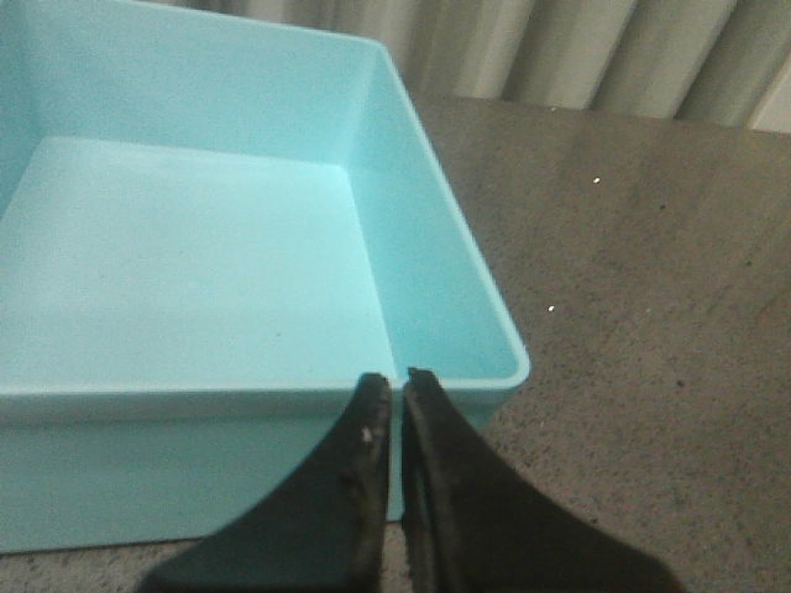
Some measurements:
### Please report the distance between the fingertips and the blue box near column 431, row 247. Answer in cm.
19.9 centimeters in a straight line.

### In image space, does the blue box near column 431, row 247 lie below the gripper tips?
No.

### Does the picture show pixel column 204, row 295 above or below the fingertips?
In the picture, pixel column 204, row 295 is above the fingertips.

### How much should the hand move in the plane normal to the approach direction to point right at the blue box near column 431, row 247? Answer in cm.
Shift 2.1 centimeters right and 2.5 centimeters down.

